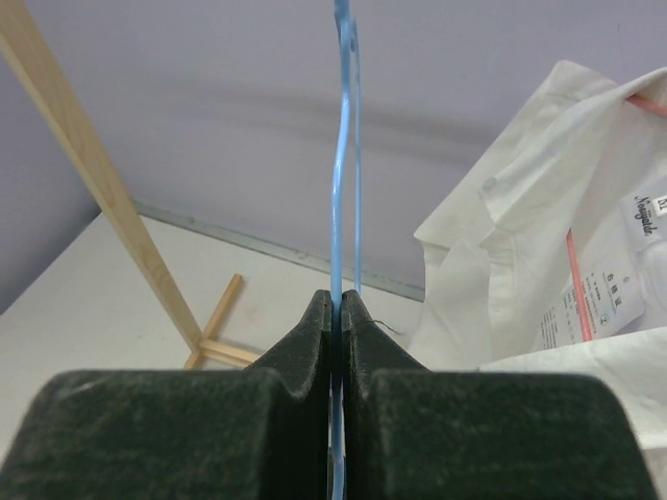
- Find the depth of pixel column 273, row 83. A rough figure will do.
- about 52cm
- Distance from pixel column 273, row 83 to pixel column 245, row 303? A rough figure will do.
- about 35cm
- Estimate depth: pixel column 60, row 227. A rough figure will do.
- about 76cm
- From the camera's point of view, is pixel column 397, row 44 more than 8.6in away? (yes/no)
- yes
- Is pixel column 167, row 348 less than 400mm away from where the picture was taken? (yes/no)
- no
